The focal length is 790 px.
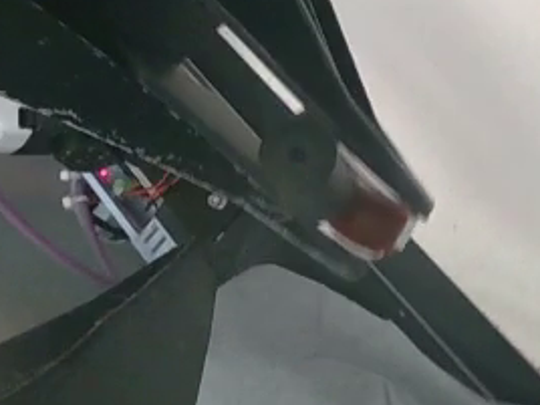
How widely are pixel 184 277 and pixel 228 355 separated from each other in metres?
0.393

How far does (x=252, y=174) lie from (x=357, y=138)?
2.6 cm

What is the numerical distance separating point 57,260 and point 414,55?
0.346m

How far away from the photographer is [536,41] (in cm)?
48.5

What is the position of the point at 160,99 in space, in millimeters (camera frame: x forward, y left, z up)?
(171, 23, 22)

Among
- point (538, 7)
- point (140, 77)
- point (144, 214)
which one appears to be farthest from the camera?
point (144, 214)

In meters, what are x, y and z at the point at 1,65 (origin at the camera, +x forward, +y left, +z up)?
(0.154, 0.049, 0.026)

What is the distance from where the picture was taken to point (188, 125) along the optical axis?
6.94 inches

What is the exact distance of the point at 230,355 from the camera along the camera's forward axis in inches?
20.31

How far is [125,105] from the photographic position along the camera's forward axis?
0.556 ft

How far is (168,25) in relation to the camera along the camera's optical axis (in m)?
0.196

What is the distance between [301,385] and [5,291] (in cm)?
33.1

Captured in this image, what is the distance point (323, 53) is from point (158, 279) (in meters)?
0.075

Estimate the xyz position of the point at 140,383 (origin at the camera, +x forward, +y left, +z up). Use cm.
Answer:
(11.2, 1.7, -2.4)

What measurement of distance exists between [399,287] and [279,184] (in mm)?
362

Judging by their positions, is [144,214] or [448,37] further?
[144,214]

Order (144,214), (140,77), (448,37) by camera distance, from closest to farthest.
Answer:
(140,77) < (448,37) < (144,214)

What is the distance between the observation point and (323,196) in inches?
7.07

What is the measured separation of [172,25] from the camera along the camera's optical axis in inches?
7.74

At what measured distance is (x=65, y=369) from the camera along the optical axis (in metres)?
0.091

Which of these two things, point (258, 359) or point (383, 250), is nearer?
point (383, 250)

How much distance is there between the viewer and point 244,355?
51.1 centimetres

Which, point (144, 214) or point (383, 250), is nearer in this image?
point (383, 250)
